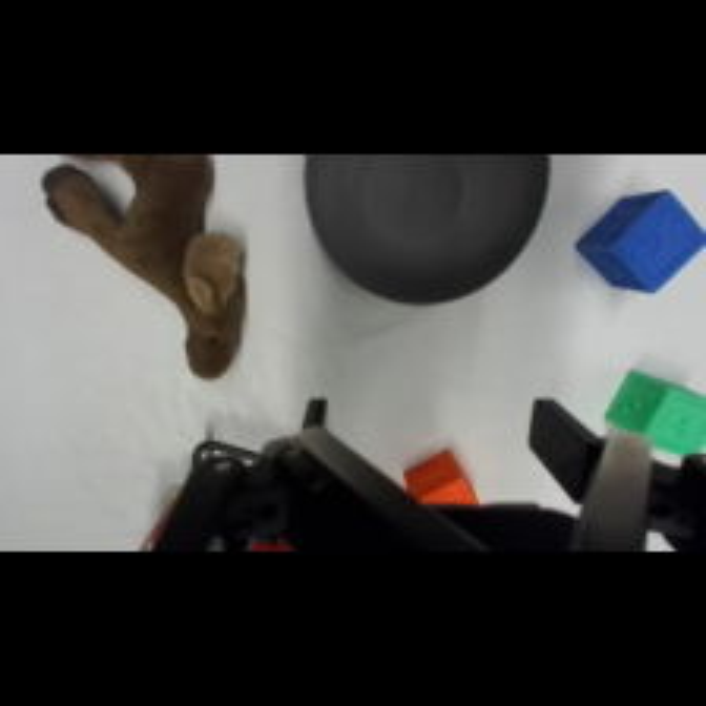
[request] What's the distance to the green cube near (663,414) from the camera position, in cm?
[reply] about 33.3 centimeters
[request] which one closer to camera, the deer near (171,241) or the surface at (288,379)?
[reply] the deer near (171,241)
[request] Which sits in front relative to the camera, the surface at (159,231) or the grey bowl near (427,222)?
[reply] the surface at (159,231)
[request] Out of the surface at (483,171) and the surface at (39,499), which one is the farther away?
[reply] the surface at (39,499)
